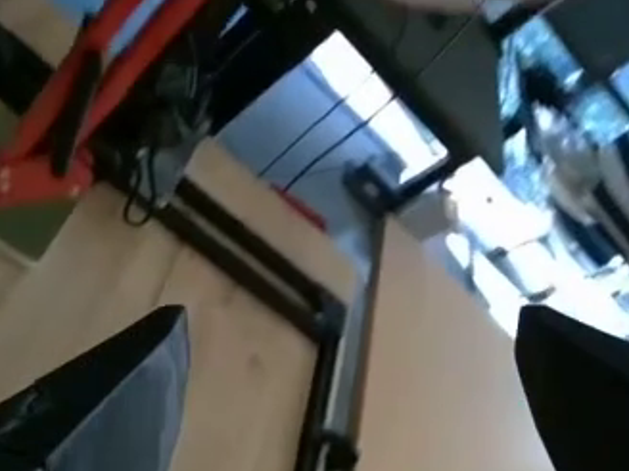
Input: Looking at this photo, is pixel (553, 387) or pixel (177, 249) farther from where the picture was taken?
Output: pixel (177, 249)
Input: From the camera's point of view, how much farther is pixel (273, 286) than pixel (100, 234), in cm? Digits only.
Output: 14
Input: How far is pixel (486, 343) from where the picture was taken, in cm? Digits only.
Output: 116
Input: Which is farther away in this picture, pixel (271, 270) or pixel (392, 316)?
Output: pixel (392, 316)
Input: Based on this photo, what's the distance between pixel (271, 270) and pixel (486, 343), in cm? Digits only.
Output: 53
